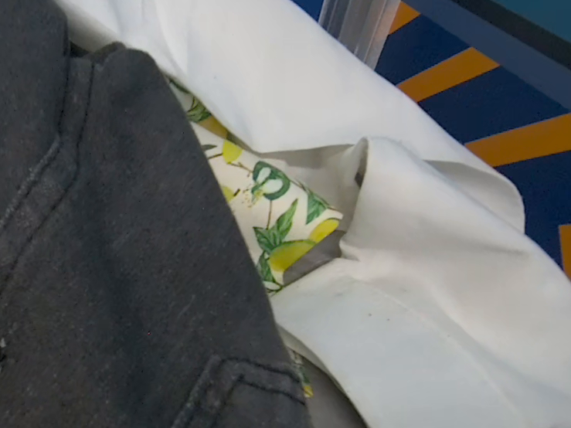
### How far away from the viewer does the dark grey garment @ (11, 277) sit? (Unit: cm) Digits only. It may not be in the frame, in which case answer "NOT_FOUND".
10.8

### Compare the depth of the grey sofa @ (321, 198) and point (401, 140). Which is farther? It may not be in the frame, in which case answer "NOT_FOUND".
NOT_FOUND

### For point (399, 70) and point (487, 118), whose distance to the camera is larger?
point (399, 70)

